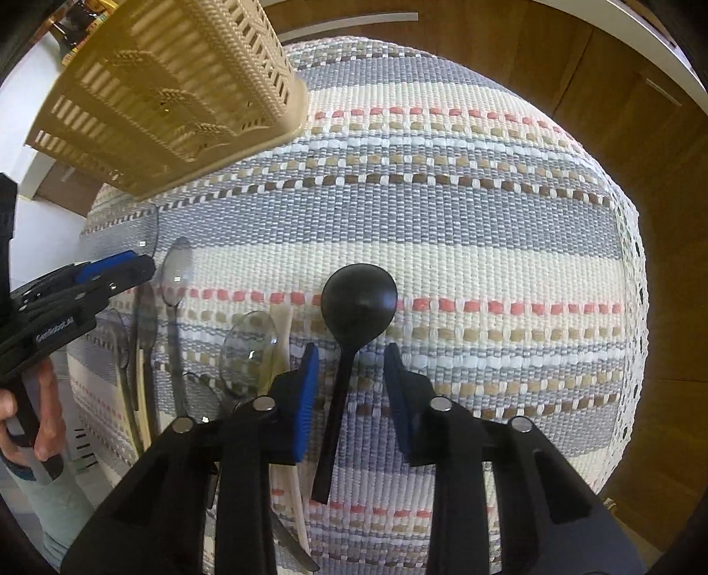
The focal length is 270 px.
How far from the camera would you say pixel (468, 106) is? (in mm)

142 millimetres

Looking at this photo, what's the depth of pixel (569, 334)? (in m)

0.11 metres

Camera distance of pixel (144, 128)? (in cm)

11 centimetres

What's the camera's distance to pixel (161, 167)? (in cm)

16 centimetres

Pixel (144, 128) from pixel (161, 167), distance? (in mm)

48 millimetres

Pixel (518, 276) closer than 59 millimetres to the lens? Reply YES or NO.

NO

